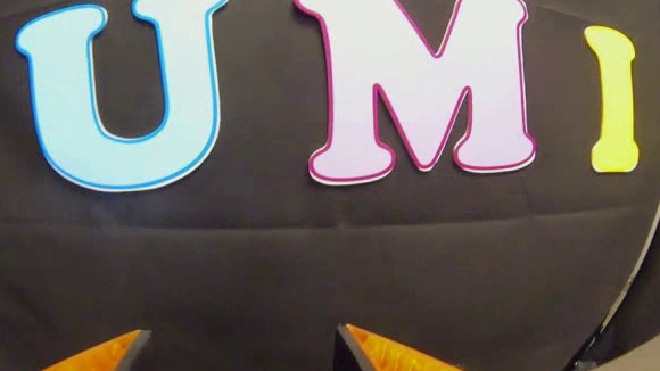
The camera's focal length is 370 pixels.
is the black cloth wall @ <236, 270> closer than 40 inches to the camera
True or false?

True

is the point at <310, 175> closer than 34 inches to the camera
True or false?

True

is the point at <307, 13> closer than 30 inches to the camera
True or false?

True

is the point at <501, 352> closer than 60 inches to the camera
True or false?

True

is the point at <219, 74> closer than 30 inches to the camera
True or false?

True

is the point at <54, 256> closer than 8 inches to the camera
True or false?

False

